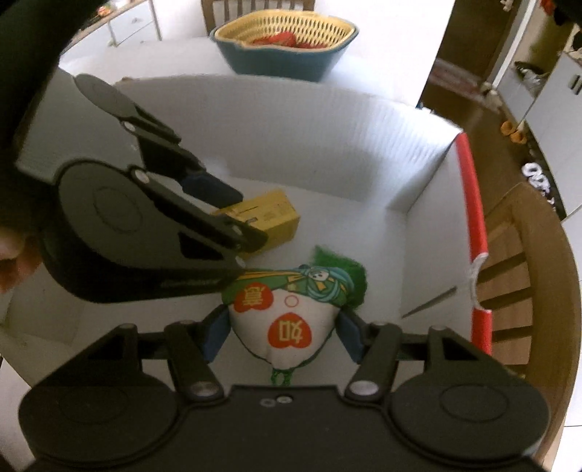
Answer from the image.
**The surface at <159, 164> is less than 79 mm from camera, true? (Y/N)**
N

**Please compute the straight-line distance between the surface at <478, 141> and the surface at <355, 242>.**
about 1925 mm

**Is the distance from the camera to the surface at <478, 141> smaller than the distance from the camera to the surface at <355, 242>? (Y/N)**
N

**Between the surface at <475, 378> and the surface at <159, 353>, which is nearer the lens?**
the surface at <475, 378>

